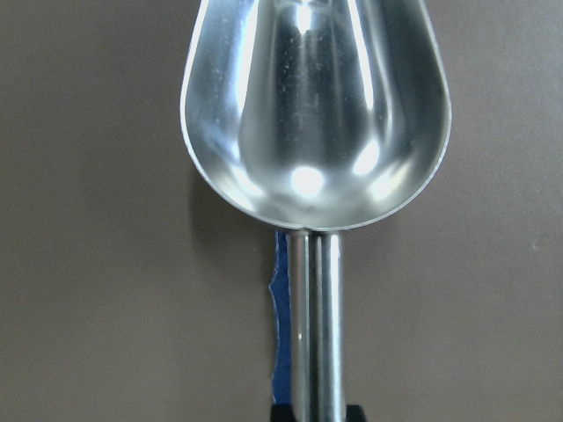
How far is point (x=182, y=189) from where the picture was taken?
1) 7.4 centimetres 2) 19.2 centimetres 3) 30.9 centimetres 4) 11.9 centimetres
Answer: 2
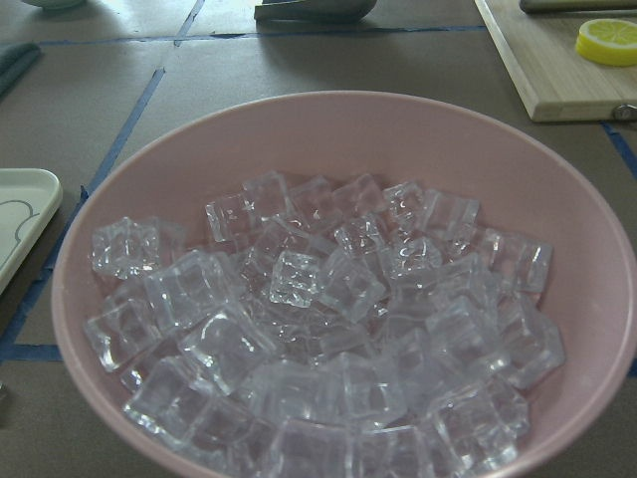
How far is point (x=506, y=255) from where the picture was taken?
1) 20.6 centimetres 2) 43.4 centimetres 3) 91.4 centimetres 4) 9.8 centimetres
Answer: 1
